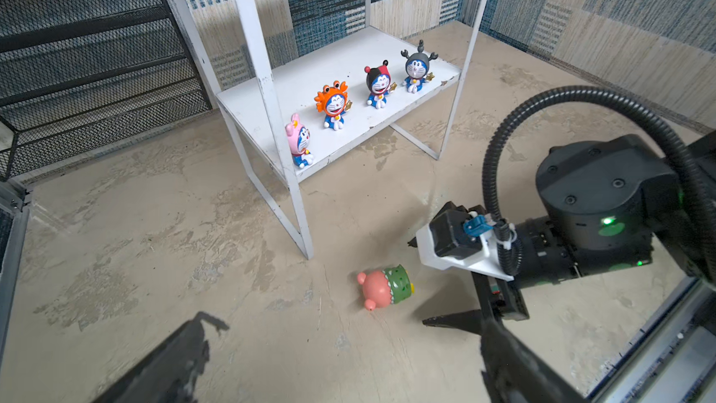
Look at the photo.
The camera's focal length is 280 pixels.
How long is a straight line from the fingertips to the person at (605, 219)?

No person in this image

Find any small figures. Give the pixel, then the depth in millimeters.

(333, 105), 307 millimeters

